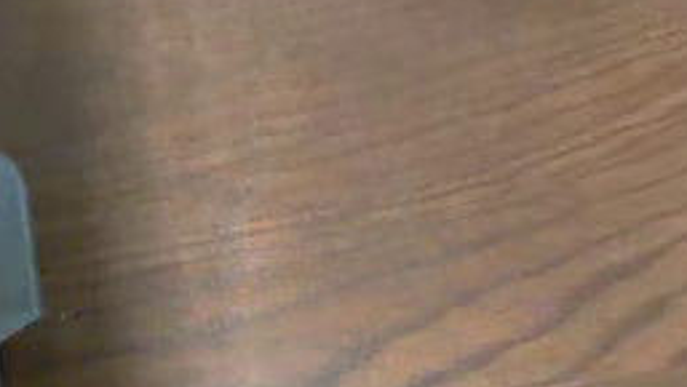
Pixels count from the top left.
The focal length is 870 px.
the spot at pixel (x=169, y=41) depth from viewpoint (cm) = 36.2
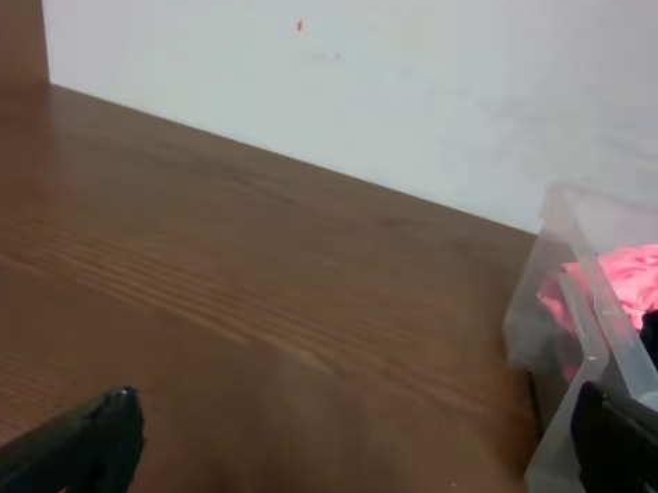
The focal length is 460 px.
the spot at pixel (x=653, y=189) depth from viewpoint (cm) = 55.6
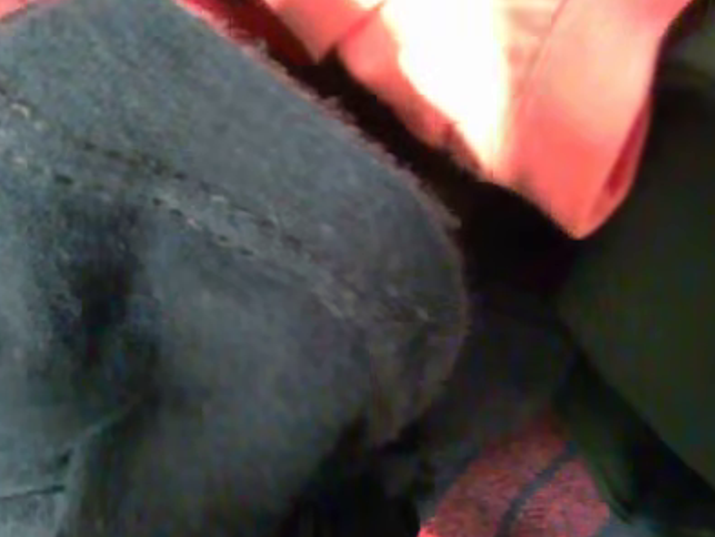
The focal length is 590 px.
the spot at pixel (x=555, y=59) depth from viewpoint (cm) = 8.4
